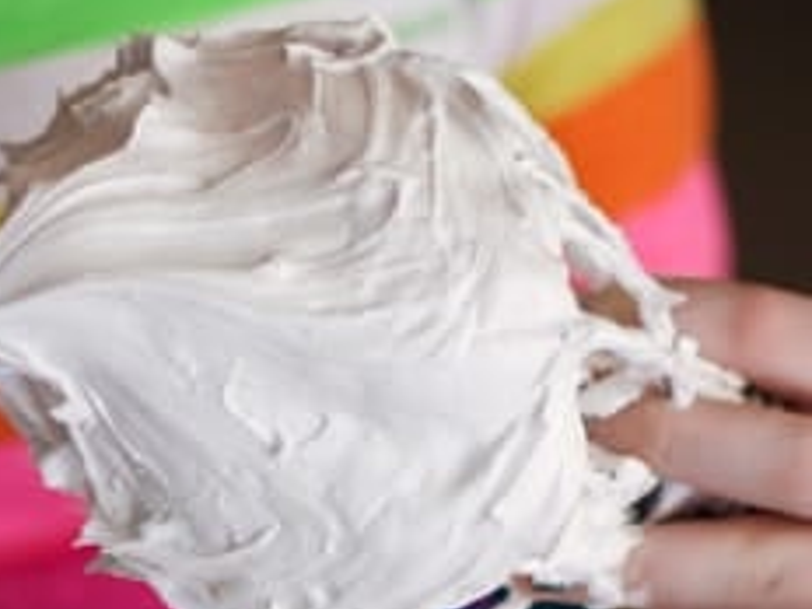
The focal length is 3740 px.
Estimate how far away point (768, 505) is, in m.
0.651
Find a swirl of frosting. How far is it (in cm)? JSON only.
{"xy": [323, 344], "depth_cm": 60.8}
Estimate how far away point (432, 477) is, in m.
0.618
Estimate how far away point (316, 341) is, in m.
0.608
